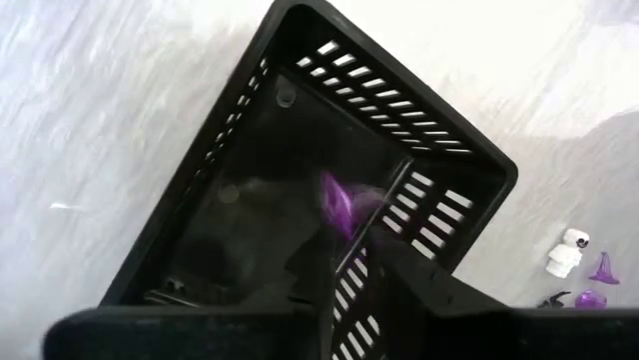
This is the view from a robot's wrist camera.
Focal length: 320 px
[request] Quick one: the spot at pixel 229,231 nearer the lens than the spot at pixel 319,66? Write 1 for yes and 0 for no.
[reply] 0
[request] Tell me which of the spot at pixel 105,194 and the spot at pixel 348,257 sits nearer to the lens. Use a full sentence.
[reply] Between the spot at pixel 105,194 and the spot at pixel 348,257, the one closer to the camera is the spot at pixel 105,194.
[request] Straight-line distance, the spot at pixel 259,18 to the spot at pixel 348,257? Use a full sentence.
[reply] The direct distance between the spot at pixel 259,18 and the spot at pixel 348,257 works out to 12.4 cm.
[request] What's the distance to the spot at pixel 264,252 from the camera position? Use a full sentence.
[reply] Along the camera's viewing axis, the spot at pixel 264,252 is 16.6 cm out.
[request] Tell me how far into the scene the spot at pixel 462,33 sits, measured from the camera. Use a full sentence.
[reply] The depth at the spot at pixel 462,33 is 16.3 cm.
